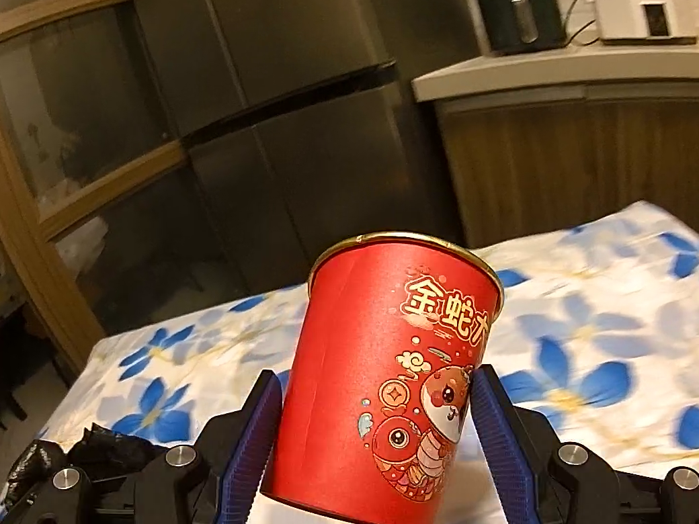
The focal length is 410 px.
Reading the image from right to left, which do you come to first, the air fryer @ (515, 0) or the red paper cup @ (381, 379)? The air fryer
Camera's view: is rightward or leftward the way to push the red paper cup @ (381, 379) so it ends up touching the cooker @ (646, 13)? Rightward
If x-coordinates increased from the right edge toward the left edge, would the air fryer @ (515, 0) have a lower x-coordinate than the cooker @ (646, 13)? No
After exchanging the positions of the red paper cup @ (381, 379) and the cooker @ (646, 13), would the camera see the cooker @ (646, 13) as the nearer of the two? Yes
